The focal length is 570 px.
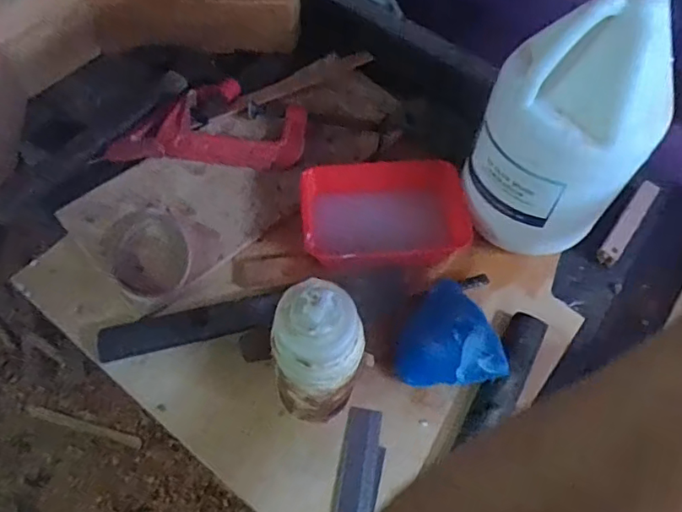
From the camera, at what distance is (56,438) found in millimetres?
1252

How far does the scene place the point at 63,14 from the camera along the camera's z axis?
80.9cm

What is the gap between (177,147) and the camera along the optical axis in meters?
0.66

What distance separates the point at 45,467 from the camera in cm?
122.2

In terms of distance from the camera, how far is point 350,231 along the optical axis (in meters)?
0.61

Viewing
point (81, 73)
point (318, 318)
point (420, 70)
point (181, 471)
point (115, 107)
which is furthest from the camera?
point (181, 471)

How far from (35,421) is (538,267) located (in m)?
1.14

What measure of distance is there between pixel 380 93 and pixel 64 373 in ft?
3.38

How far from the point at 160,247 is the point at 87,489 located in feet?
2.96

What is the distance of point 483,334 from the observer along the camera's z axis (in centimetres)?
53.1

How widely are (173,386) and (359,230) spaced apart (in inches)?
9.68

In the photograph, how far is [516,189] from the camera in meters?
0.54

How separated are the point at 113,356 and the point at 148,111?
32.6 centimetres

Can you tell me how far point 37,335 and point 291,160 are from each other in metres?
0.96

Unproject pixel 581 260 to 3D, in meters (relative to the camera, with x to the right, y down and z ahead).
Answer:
(0.275, 0.005, 0.648)

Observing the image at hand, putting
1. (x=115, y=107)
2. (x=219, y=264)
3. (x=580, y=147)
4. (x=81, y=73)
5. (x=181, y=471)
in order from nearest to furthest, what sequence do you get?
(x=580, y=147)
(x=219, y=264)
(x=115, y=107)
(x=81, y=73)
(x=181, y=471)

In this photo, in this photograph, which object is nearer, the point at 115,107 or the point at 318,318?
the point at 318,318

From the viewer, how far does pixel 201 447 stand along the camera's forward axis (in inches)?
19.87

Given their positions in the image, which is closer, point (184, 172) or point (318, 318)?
point (318, 318)

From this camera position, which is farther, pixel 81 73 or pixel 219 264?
pixel 81 73

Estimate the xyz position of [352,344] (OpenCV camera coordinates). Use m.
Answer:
(0.008, 0.062, 0.398)

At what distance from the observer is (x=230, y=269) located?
601mm

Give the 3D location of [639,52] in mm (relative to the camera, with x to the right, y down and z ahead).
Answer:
(228, -155, 434)
